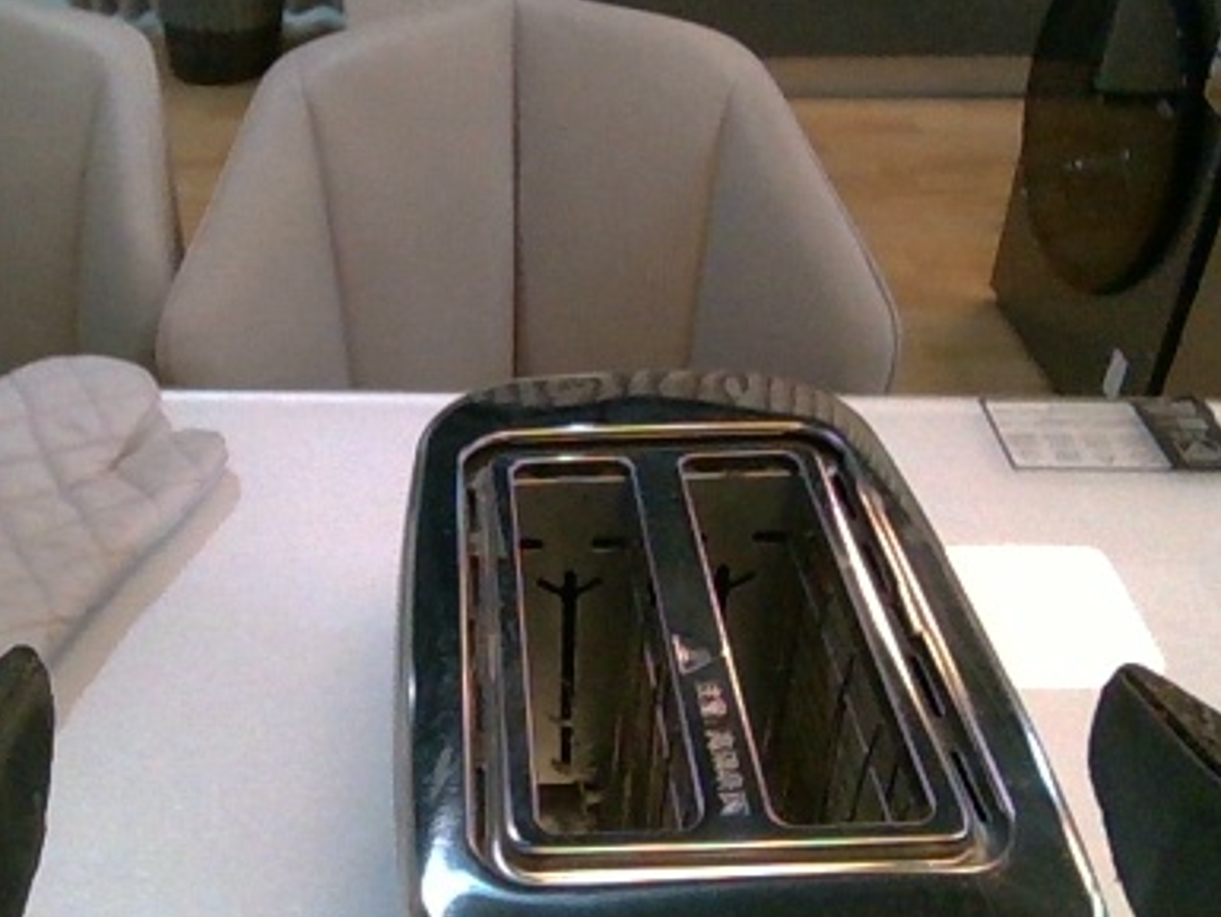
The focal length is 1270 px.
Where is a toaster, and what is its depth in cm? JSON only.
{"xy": [753, 896], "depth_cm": 26.3}
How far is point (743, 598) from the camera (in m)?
0.425
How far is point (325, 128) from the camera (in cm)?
87.6
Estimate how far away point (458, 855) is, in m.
0.276
